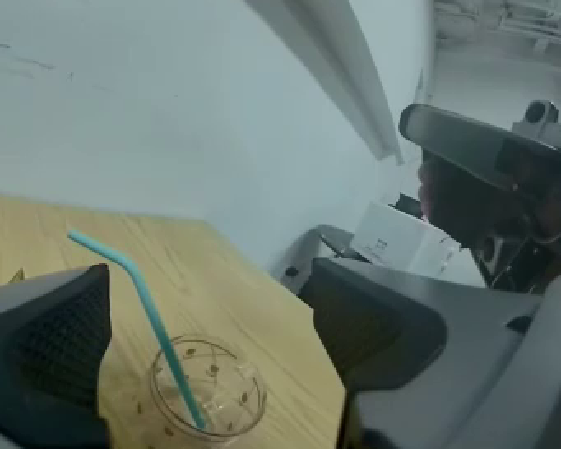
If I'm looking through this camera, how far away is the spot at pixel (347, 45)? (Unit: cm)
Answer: 80.0cm
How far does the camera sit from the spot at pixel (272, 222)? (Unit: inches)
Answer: 42.9in
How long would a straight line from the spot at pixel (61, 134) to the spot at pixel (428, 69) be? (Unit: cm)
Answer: 321.3cm
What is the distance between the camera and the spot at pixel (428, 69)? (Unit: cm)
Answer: 230.8cm
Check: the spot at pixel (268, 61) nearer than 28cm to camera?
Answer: no
